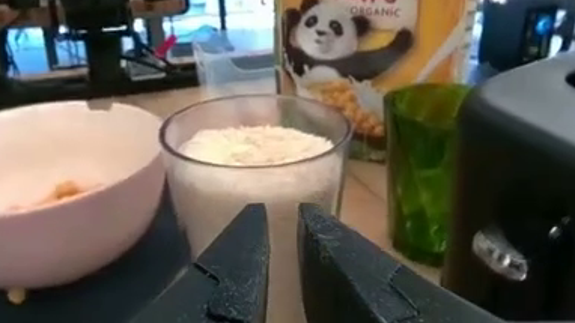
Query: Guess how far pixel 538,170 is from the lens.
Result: 17.2 cm
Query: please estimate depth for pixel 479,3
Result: 43.1 cm
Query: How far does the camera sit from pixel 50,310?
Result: 31.4 cm
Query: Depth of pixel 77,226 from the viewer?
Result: 27.5 cm
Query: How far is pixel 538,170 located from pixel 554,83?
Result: 5.0 cm
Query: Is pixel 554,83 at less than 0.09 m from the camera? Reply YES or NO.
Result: NO
